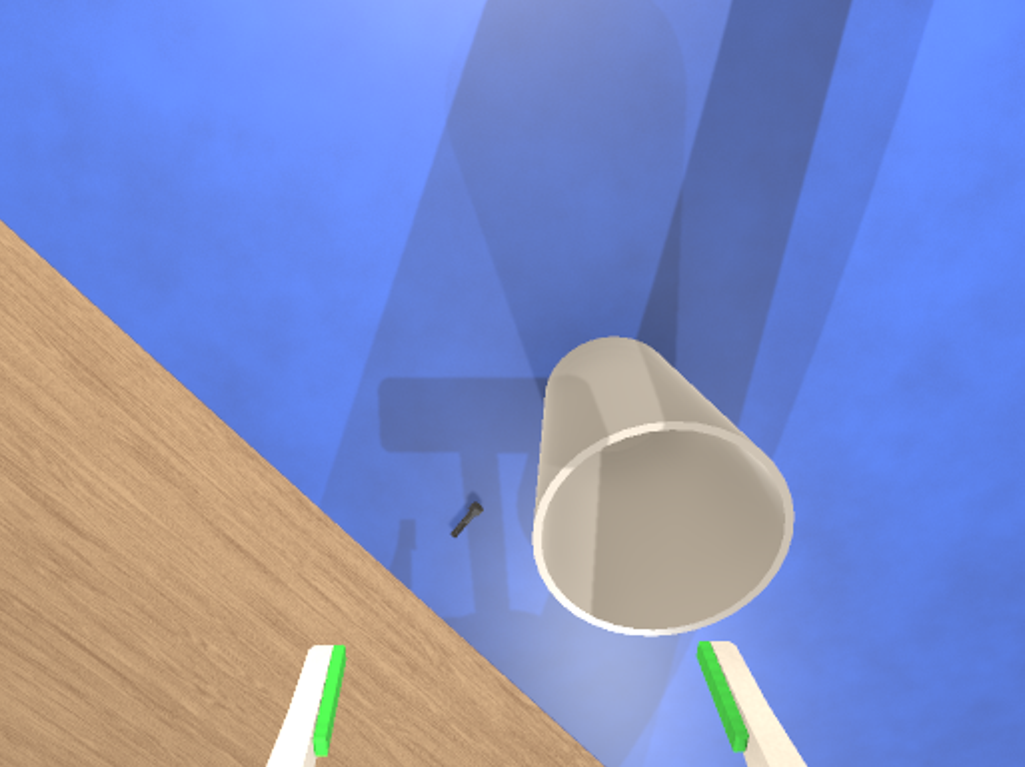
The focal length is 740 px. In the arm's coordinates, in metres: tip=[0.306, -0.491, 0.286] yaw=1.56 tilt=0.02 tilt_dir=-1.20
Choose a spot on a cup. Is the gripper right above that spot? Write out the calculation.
Cup: at (650, 496)
Spot straight below the gripper: (497, 313)
Error right in the picture ≈ 0.068 m
Error up in the picture ≈ -0.072 m
Picture right, in the arm's axes = (cos(yaw), sin(yaw)) = (cos(1.56), sin(1.56)) = (0.011, 1.000)
Picture up, in the arm's axes = (-sin(yaw), cos(yaw)) = (-1.000, 0.011)
Move = error right × picture right + error up × picture up = 0.068 × (0.011, 1.000) + (-0.072) × (-1.000, 0.011) = (0.073, 0.067) m
Target = tip + move = (0.306, -0.491) + (0.073, 0.067) = (0.379, -0.424) m
Length of the move = √(0.073² + 0.067²) = 0.099 m
Lined up (within 0.02 m)? 0.099 ≥ 0.02, so no
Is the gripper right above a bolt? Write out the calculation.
Bolt: at (468, 518)
Spot straight below the gripper: (497, 313)
Error right in the picture ≈ -0.015 m
Error up in the picture ≈ -0.109 m
Picture right, in the arm's axes = (cos(yaw), sin(yaw)) = (cos(1.56), sin(1.56)) = (0.011, 1.000)
Picture up, in the arm's axes = (-sin(yaw), cos(yaw)) = (-1.000, 0.011)
Move = error right × picture right + error up × picture up = -0.015 × (0.011, 1.000) + (-0.109) × (-1.000, 0.011) = (0.109, -0.016) m
Target = tip + move = (0.306, -0.491) + (0.109, -0.016) = (0.415, -0.507) m
Length of the move = √(0.109² + (-0.016)²) = 0.110 m
Lined up (within 0.02 m)? 0.110 ≥ 0.02, so no
